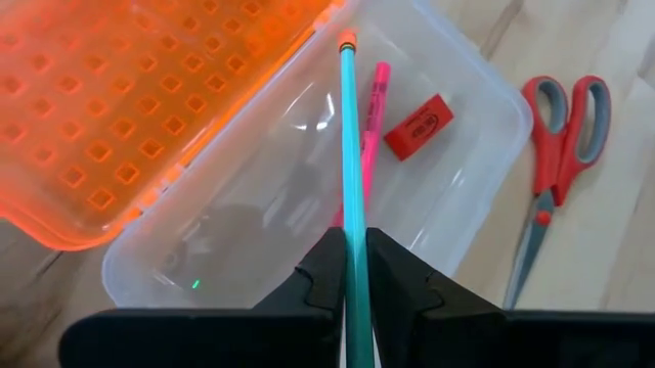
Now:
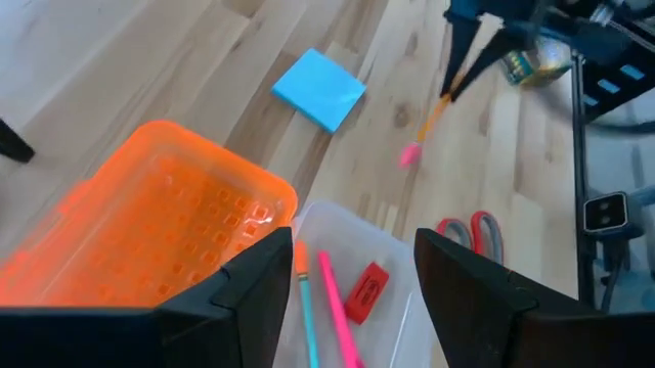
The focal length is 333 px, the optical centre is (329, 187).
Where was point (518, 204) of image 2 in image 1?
[638, 92]
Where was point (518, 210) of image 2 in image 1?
[637, 98]
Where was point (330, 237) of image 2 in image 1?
[389, 48]
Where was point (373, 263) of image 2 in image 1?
[437, 95]
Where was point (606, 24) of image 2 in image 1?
out of view
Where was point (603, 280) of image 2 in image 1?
out of view
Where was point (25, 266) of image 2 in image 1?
out of view
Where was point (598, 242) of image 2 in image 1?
out of view
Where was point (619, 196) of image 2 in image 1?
out of view
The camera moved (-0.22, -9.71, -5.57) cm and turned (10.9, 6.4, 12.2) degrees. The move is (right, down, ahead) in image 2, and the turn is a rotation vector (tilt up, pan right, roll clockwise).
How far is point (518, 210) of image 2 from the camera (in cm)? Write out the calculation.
Same point in image 1: (637, 98)
Lens distortion: small
Corrected for the turn = (637, 98) rotated by (-10.9, -6.4, -12.2) degrees = (547, 117)
Disparity in y = 117 − 210 = -93 px
Pixels from centre = 117 − 187 = -70 px
Depth = (focal length × move down − pixels from centre × move ahead) ÷ disparity = (333 × (-9.71) − (-70) × (-5.57)) ÷ (-93) = (-3233.43 − 389.9) ÷ (-93) = -3623.33 ÷ (-93) = 39.0 cm
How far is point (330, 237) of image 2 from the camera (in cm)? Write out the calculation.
Same point in image 1: (389, 48)
Lens distortion: small
Corrected for the turn = (389, 48) rotated by (-10.9, -6.4, -12.2) degrees = (327, 113)
Disparity in y = 113 − 237 = -124 px
Pixels from centre = 113 − 187 = -74 px
Depth = (focal length × move down − pixels from centre × move ahead) ÷ disparity = (333 × (-9.71) − (-74) × (-5.57)) ÷ (-124) = (-3233.43 − 412.18) ÷ (-124) = -3645.61 ÷ (-124) = 29.4 cm
